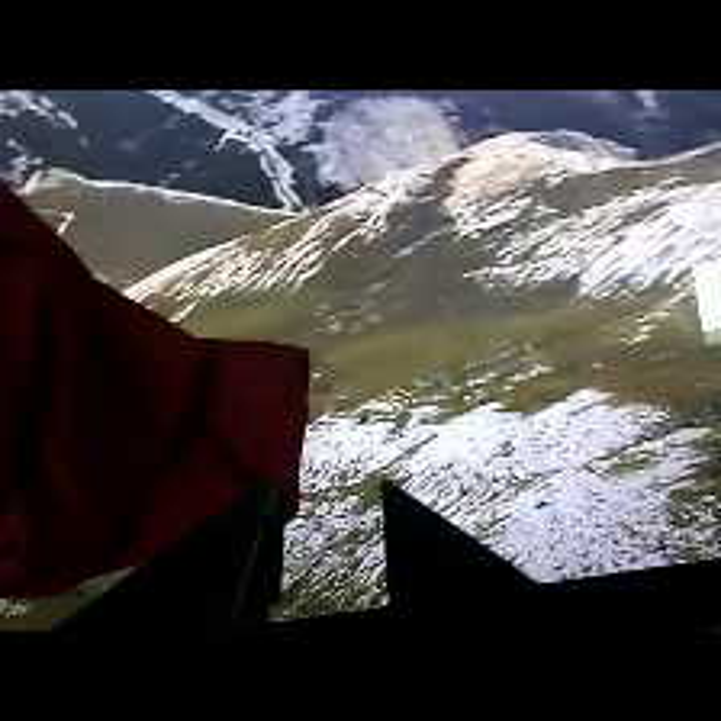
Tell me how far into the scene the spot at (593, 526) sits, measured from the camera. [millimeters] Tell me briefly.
It's roughly 396 millimetres from the lens.

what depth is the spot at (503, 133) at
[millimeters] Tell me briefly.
Somewhere near 362 millimetres.

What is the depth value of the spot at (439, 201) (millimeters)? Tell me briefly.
It's about 370 millimetres away.

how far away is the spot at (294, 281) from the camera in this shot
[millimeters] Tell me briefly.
Close to 380 millimetres.

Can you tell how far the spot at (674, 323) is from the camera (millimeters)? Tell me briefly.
It's roughly 372 millimetres from the lens.

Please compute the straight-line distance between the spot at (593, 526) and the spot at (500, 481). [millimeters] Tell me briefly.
That's roughly 56 millimetres.

